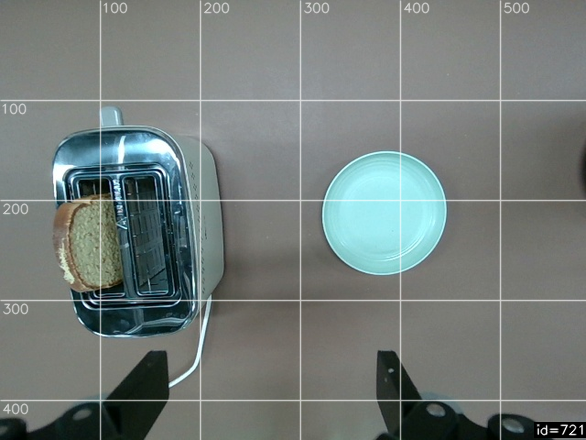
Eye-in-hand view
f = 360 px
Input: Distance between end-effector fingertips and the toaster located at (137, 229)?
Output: Roughly 0.314 m.
